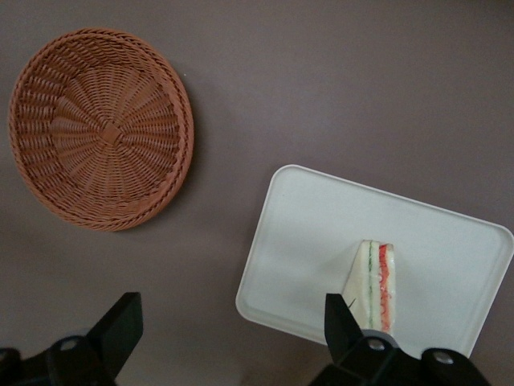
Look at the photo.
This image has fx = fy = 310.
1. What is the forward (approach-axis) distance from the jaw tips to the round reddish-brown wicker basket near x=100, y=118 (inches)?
About 14.1 in.
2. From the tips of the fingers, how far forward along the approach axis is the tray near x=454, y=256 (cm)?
Approximately 30.0 cm.
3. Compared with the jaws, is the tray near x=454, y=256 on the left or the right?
Right!
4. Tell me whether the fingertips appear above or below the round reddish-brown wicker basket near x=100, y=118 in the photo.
In the photo, the fingertips are below the round reddish-brown wicker basket near x=100, y=118.
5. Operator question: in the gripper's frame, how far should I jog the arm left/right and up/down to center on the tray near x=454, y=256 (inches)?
Shift 12.4 in right and 3.6 in down.
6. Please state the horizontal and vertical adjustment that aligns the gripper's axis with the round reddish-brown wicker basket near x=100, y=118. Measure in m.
Shift 0.239 m left and 0.121 m up.
